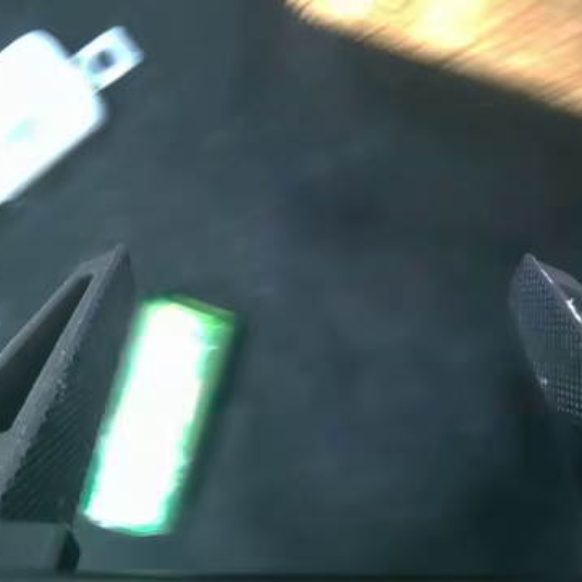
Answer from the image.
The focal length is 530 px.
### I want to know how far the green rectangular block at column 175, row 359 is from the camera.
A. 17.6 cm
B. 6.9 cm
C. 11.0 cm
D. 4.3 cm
A

